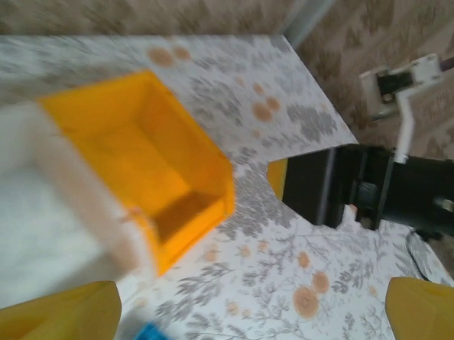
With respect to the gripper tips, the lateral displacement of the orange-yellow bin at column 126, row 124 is 0.14 meters to the left.
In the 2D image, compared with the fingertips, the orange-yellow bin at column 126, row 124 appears higher.
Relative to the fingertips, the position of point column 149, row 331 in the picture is lower.
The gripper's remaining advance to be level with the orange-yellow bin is 0.27 meters.
